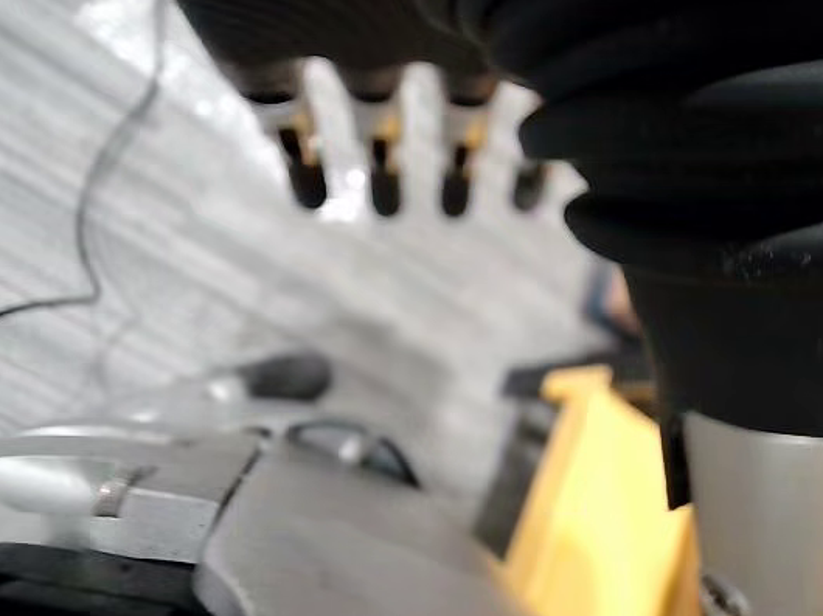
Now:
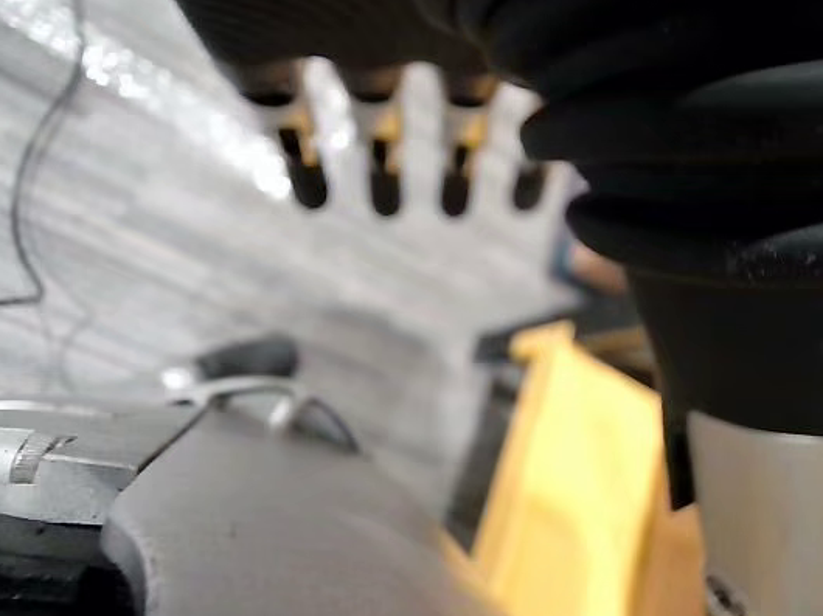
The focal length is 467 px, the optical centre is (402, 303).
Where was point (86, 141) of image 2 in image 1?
[155, 153]
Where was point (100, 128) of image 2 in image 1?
[169, 141]
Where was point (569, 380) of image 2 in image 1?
[603, 427]
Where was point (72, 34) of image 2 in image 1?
[151, 52]
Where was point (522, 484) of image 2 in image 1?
[550, 527]
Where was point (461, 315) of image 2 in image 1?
[493, 349]
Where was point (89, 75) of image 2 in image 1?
[164, 91]
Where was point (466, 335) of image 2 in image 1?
[496, 369]
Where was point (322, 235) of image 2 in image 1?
[362, 256]
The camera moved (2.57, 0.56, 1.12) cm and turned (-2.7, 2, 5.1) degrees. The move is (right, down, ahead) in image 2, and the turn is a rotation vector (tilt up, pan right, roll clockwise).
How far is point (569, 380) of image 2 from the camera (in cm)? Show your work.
Match in image 1: (603, 427)
Lens distortion: small
Corrected for the turn = (603, 427) rotated by (2.7, -2, -5.1) degrees = (591, 385)
Parallax in x = 591 − 569 = 22 px
Pixels from centre = 591 − 402 = 189 px
Depth = (focal length × move right − pixels from centre × move ahead) ÷ parallax = (467 × 2.57 − 189 × 1.12) ÷ 22 = (1200.19 − 211.68) ÷ 22 = 988.51 ÷ 22 = 44.9 cm
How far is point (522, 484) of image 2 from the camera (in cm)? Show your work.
Match in image 1: (550, 527)
Lens distortion: small
Corrected for the turn = (550, 527) rotated by (2.7, -2, -5.1) degrees = (547, 486)
Parallax in x = 547 − 522 = 25 px
Pixels from centre = 547 − 402 = 145 px
Depth = (focal length × move right − pixels from centre × move ahead) ÷ parallax = (467 × 2.57 − 145 × 1.12) ÷ 25 = (1200.19 − 162.4) ÷ 25 = 1037.79 ÷ 25 = 41.5 cm
